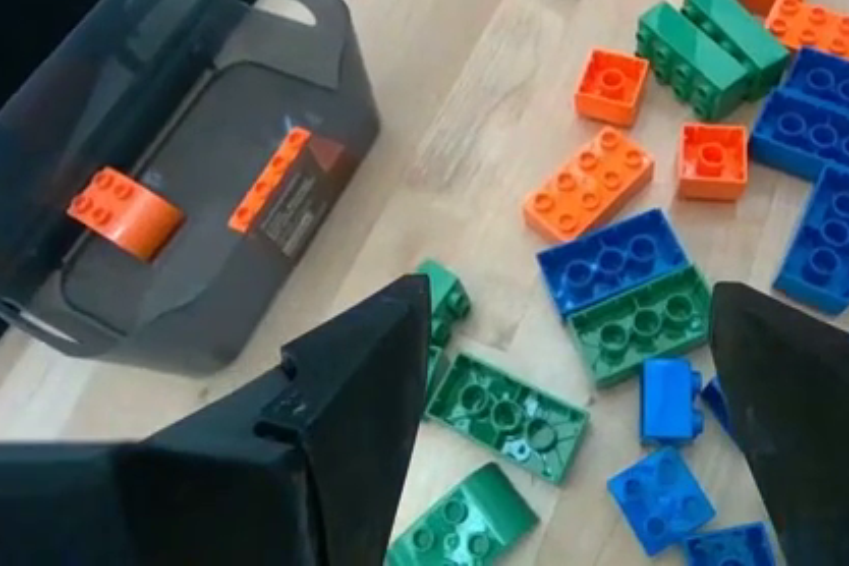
Q: Which way in the image, up or down, should the robot move the green block at x=479, y=518 to put it at the green studded plastic brick at x=512, y=416?
A: up
Q: Can you confirm whether the green studded plastic brick at x=512, y=416 is narrower than 2 cm? Answer yes or no.
A: no
